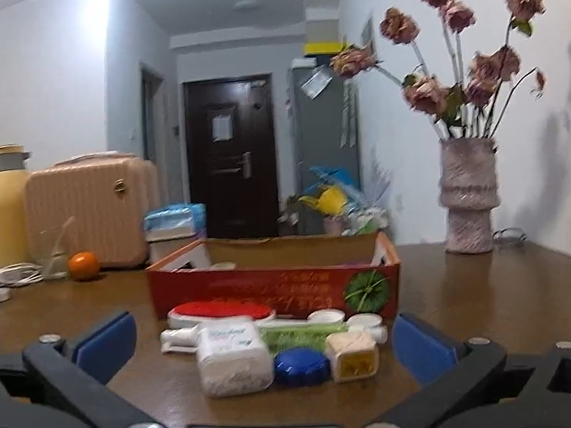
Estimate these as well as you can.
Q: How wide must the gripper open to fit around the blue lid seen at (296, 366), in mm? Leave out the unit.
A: 51
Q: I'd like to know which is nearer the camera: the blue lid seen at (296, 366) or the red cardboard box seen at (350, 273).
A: blue lid
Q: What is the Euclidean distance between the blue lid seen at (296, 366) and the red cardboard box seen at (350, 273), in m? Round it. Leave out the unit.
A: 0.17
